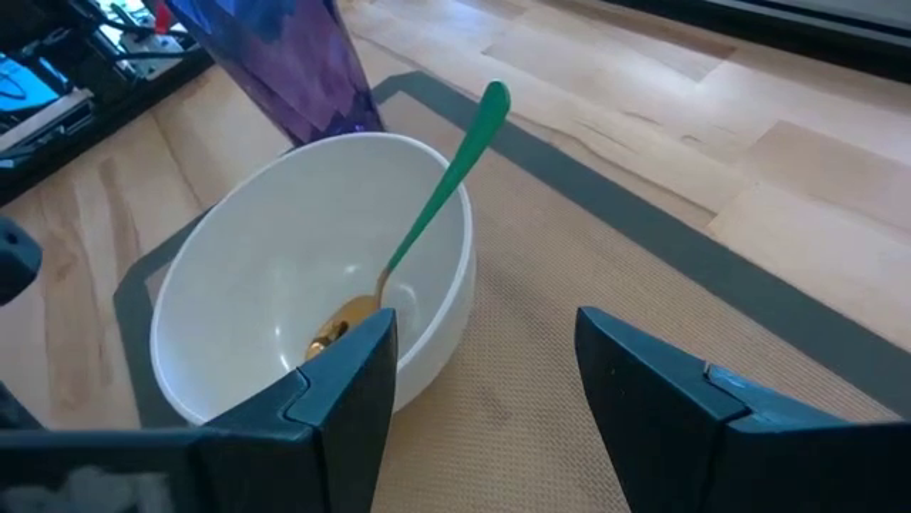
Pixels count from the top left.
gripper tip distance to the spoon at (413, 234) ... 4.1 in
